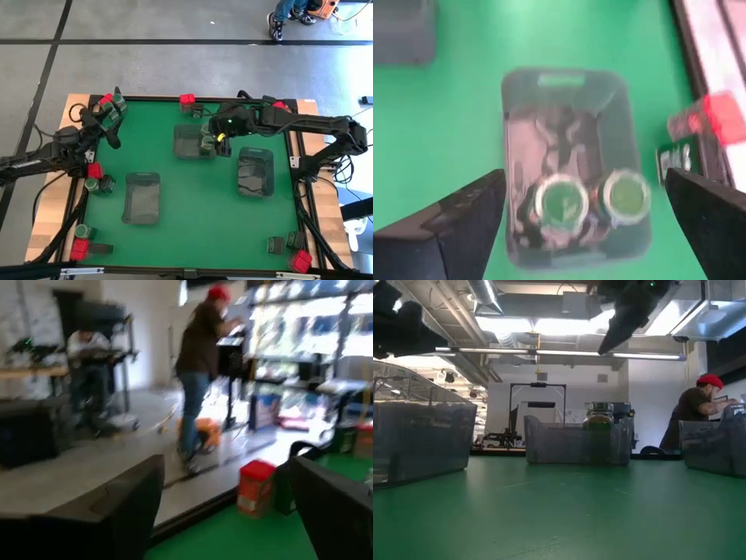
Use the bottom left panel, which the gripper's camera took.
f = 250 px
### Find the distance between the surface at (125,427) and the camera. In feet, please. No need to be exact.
11 feet

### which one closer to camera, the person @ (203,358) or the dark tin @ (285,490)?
the dark tin

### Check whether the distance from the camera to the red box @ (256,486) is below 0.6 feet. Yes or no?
no

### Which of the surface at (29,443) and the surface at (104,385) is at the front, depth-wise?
the surface at (29,443)

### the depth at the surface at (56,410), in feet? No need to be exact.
9 feet

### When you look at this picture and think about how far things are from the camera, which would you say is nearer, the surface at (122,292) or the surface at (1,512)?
the surface at (1,512)

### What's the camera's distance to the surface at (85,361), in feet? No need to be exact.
10 feet

